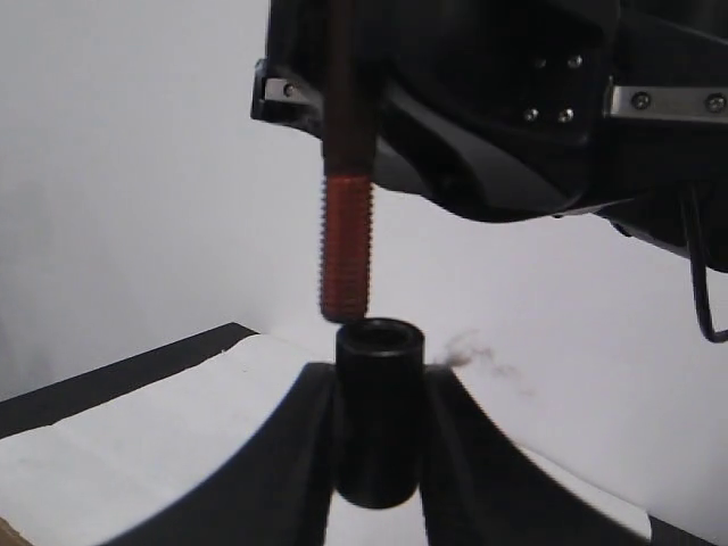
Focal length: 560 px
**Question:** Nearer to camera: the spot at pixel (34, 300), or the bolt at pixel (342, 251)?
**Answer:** bolt at pixel (342, 251)

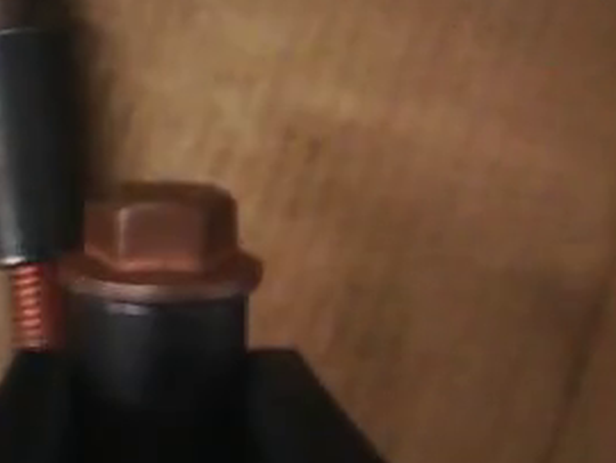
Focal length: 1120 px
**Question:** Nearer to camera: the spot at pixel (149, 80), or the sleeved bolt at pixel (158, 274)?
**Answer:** sleeved bolt at pixel (158, 274)

